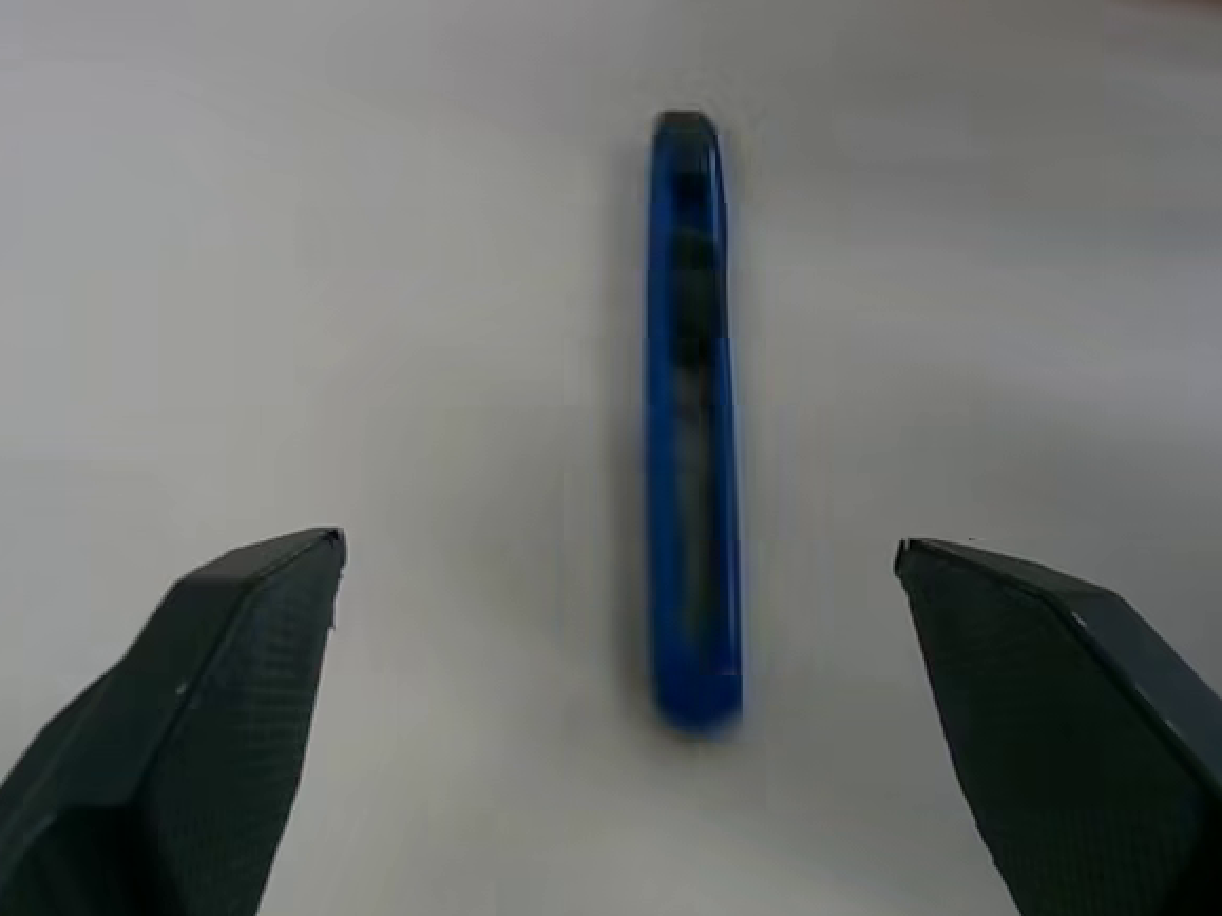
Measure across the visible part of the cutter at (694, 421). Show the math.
Actual span ≈ 1.7 cm
Edges: (645, 423), (733, 420)
Span in the image = sqrt((733 - 645)^2 + (423 - 420)^2) = 88 px
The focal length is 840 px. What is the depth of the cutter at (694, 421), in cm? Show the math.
Depth = focal length * actual span / span in the image = 840 * 1.7 / 88 = 16.2 cm
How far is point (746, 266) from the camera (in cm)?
17.8
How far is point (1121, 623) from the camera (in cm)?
7.0
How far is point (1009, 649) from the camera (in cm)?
7.8
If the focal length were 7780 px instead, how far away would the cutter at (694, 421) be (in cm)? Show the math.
Depth = focal length * actual span / span in the image = 7780 * 1.7 / 88 = 150.3 cm
